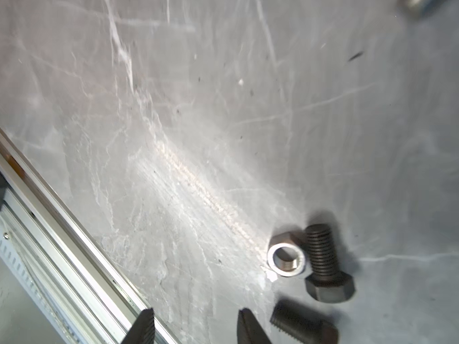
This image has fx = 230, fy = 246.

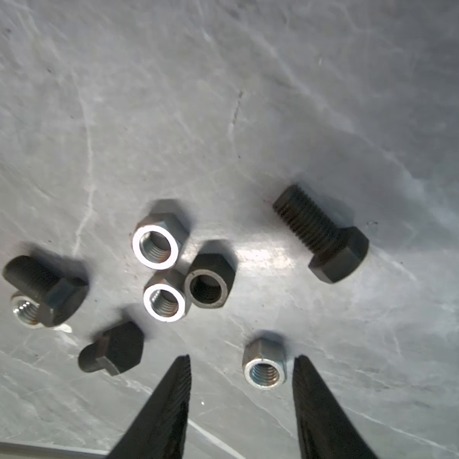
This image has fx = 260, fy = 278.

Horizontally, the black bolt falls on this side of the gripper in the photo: right
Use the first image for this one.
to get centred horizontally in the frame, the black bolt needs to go left.
